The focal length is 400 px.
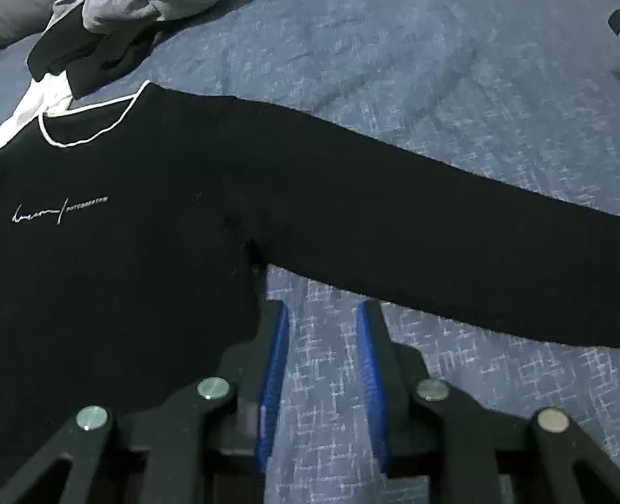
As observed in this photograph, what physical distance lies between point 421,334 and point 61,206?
13.75 inches

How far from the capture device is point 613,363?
19.5 centimetres

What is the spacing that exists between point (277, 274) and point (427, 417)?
21.8cm

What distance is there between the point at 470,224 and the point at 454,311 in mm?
69

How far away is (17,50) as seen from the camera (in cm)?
66.0

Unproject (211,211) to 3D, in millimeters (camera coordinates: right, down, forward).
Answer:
(-76, -31, 299)

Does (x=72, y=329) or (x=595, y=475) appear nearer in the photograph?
(x=595, y=475)

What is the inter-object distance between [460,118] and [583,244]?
0.172m

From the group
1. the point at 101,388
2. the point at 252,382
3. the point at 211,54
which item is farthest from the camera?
the point at 211,54

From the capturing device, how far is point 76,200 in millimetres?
346

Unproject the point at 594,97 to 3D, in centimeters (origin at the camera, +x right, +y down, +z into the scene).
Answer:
(31.5, -16.2, 33.3)

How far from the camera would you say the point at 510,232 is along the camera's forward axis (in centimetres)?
26.0

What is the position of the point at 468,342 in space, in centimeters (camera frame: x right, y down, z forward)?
(9.9, 5.9, 23.4)

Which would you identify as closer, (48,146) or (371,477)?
(371,477)

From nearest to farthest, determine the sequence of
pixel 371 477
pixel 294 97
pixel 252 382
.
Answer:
pixel 252 382 → pixel 371 477 → pixel 294 97

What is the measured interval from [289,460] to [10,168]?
460 millimetres

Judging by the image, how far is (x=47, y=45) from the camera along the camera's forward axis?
1.692 feet

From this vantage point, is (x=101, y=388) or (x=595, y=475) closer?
(x=595, y=475)

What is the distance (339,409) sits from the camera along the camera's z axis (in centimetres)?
22.6

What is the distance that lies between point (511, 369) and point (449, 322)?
51 mm

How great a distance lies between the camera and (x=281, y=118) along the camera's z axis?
35.0 centimetres

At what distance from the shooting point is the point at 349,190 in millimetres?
301

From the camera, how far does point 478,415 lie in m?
0.070
